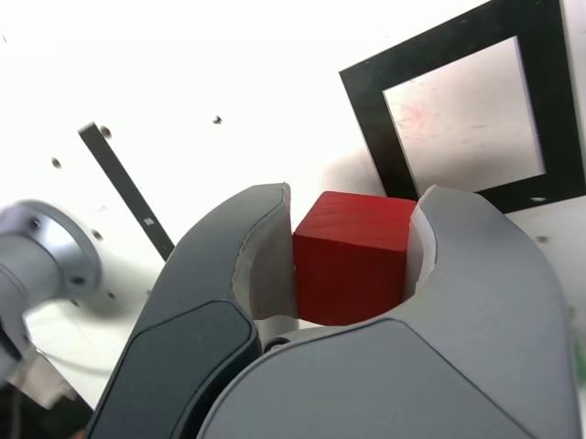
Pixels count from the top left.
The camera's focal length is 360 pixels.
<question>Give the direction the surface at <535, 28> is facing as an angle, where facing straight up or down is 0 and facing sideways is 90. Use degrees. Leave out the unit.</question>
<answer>0</answer>
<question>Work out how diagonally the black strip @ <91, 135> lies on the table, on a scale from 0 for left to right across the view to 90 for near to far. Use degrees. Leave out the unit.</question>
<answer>63</answer>
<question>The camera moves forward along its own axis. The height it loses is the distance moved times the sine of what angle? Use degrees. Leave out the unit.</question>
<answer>57</answer>
